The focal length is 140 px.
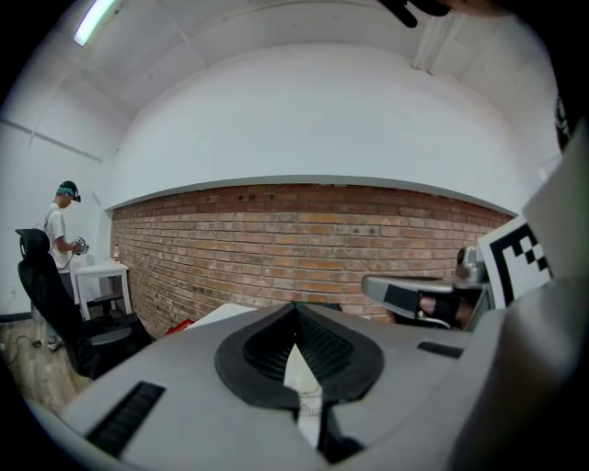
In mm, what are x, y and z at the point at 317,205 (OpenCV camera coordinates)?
(124, -158, 716)

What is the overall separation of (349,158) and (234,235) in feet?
2.376

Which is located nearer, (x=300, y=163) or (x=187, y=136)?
(x=300, y=163)

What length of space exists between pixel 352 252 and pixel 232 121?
1033 millimetres

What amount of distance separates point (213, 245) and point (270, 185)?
0.499m

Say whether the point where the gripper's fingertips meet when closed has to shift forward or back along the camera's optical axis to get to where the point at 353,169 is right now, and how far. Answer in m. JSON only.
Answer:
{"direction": "forward", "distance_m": 0.446}

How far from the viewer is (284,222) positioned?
2.411ft

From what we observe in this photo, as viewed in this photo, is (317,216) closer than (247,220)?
Yes

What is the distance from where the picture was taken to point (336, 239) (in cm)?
69.1

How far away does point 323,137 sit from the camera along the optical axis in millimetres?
582

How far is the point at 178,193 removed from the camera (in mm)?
871

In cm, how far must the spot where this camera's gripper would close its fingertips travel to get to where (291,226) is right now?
62.7

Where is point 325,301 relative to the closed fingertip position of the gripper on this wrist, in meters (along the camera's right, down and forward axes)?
(0.153, 0.291, 0.565)

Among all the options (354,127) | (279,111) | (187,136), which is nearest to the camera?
(354,127)

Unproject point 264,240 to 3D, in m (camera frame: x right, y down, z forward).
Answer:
(-0.162, 0.028, 0.743)

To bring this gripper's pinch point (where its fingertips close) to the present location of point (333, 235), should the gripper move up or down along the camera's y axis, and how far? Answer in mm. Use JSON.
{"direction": "up", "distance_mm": 50}

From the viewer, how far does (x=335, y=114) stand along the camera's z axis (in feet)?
1.901

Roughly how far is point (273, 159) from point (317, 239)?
45.1 centimetres

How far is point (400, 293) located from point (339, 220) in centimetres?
62.1

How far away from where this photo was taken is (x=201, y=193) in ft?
2.731

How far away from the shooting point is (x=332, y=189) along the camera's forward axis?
0.710 metres

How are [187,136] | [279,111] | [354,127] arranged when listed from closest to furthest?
[354,127], [279,111], [187,136]

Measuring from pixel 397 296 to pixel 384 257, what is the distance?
660 millimetres

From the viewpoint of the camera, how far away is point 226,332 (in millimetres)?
59

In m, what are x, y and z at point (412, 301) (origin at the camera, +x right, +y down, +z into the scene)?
(0.104, 0.058, 0.094)

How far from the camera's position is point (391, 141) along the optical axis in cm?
53.2

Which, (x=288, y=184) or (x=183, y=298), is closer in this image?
(x=288, y=184)
